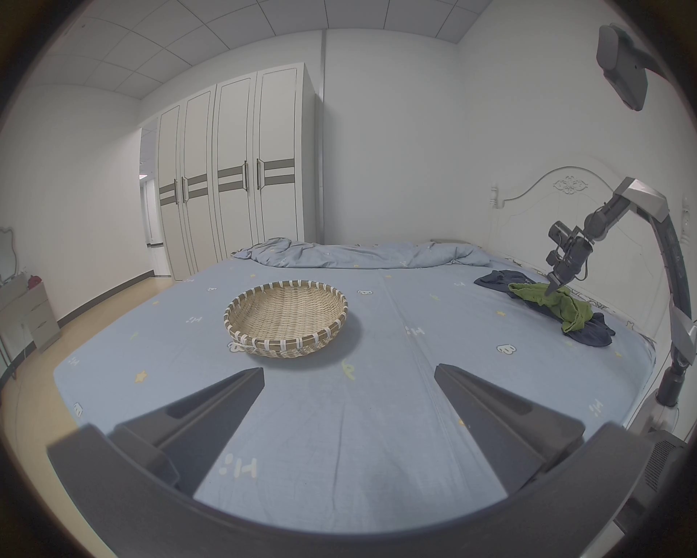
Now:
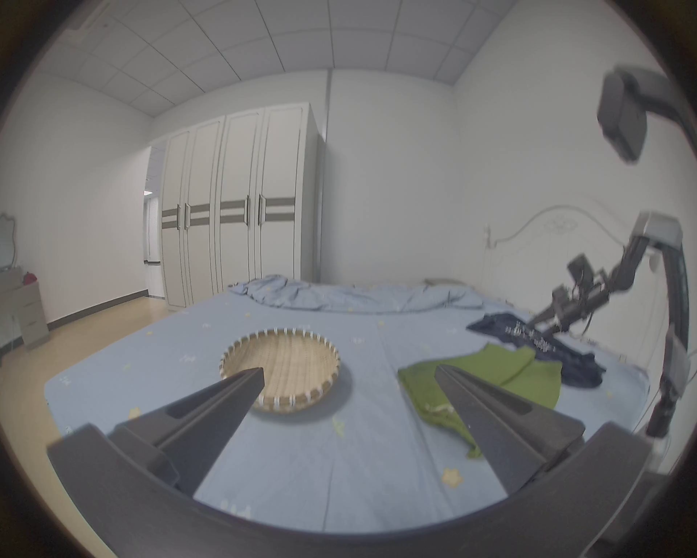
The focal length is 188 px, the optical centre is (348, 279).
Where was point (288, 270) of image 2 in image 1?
[292, 233]
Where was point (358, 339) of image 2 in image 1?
[365, 291]
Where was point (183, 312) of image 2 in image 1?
[188, 280]
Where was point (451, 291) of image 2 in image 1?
[458, 248]
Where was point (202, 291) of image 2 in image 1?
[206, 263]
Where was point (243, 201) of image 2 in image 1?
[241, 167]
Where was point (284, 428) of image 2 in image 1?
[292, 374]
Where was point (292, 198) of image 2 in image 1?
[291, 160]
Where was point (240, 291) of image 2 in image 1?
[244, 256]
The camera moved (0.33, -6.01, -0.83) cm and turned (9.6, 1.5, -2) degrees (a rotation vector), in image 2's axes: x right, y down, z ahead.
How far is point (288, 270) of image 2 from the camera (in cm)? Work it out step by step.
Same point in image 1: (292, 233)
Lens distortion: small
Corrected for the turn = (292, 233) rotated by (-9.6, -1.5, 2) degrees = (289, 263)
Disparity in y = 263 - 270 = -7 px, too small to triangulate
Depth by eye ≈ 143.7 cm
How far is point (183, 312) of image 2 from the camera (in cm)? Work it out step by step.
Same point in image 1: (188, 280)
Lens distortion: too large to triangulate
Depth by eye ≈ 71.8 cm
